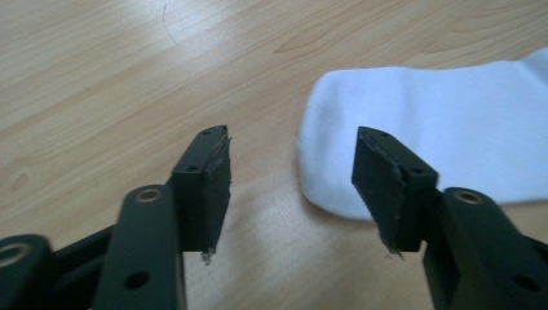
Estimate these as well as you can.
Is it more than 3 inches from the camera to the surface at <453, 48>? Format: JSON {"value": true}
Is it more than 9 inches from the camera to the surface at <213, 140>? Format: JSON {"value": false}
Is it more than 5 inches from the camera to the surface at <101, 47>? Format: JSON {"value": true}
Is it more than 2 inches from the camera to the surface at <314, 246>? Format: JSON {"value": true}
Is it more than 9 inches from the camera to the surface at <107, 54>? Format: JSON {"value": false}
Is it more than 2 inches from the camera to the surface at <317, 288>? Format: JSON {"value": true}
